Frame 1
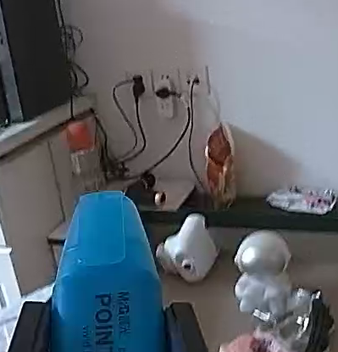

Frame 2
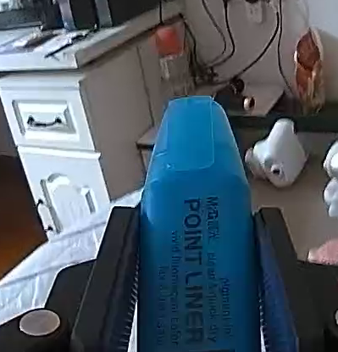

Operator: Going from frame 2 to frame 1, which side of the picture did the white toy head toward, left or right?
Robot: left
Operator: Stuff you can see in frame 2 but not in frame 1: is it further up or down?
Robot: down
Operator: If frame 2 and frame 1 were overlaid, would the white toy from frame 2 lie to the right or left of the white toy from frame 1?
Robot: right
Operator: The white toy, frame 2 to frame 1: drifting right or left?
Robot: left
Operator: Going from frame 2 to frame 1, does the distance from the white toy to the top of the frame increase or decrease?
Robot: increase
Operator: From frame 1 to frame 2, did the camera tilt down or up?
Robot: down
